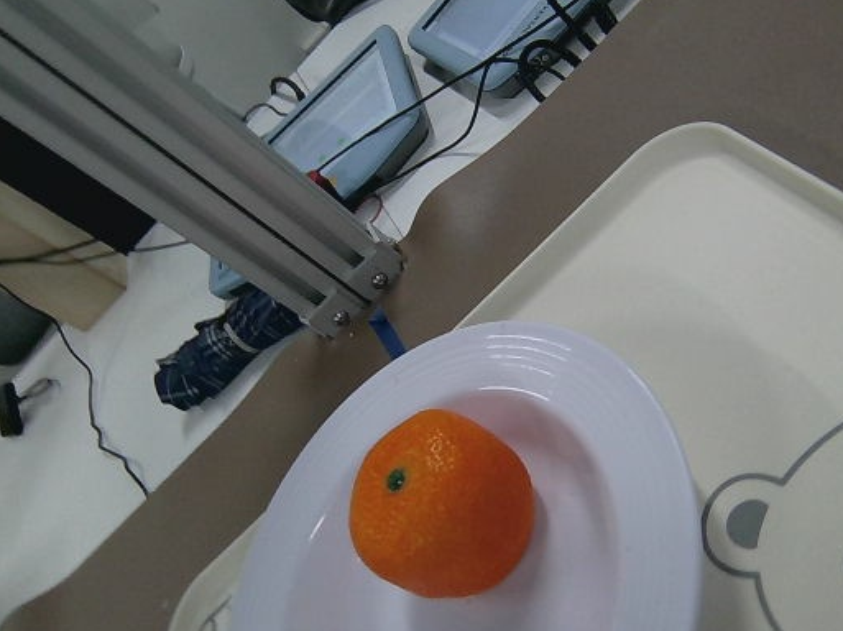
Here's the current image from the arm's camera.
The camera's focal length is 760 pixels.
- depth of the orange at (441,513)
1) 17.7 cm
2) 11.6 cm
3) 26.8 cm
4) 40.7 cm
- 3)
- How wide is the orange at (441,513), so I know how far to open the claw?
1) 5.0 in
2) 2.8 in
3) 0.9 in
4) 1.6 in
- 2)
